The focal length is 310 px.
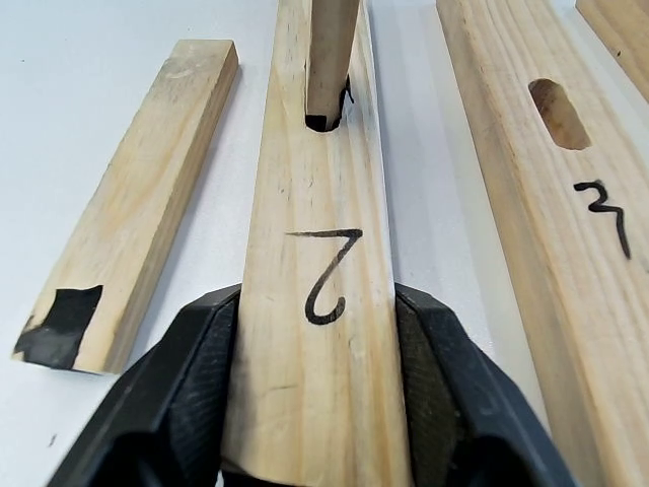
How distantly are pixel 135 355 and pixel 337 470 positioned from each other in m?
0.067

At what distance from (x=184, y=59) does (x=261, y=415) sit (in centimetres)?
15.5

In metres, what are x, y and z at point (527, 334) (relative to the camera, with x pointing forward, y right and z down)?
(0.100, 0.066, 0.022)

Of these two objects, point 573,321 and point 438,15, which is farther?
point 438,15

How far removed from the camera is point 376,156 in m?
0.103

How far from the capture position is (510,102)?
0.121 metres

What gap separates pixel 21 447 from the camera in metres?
0.082

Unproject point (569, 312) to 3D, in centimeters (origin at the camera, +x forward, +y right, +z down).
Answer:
(8.3, 6.6, 1.3)

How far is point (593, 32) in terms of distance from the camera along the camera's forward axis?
17.8 cm

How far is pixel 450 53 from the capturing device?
0.163 m

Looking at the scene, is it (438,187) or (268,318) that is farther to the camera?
(438,187)

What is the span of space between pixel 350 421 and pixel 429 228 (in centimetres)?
7.7

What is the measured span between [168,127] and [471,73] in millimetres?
133

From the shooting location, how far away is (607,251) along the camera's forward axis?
9.0cm

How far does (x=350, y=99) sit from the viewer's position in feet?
0.364

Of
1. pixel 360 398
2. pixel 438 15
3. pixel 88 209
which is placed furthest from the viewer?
pixel 438 15

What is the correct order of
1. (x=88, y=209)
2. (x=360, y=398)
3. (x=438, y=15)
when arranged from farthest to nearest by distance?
(x=438, y=15) → (x=88, y=209) → (x=360, y=398)

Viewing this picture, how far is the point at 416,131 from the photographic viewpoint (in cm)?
14.1

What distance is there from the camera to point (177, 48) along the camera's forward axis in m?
0.145

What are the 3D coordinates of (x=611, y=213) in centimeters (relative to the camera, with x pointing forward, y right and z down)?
(9.6, 9.0, -1.6)

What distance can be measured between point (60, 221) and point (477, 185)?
6.37 inches

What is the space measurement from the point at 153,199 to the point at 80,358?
0.054 meters
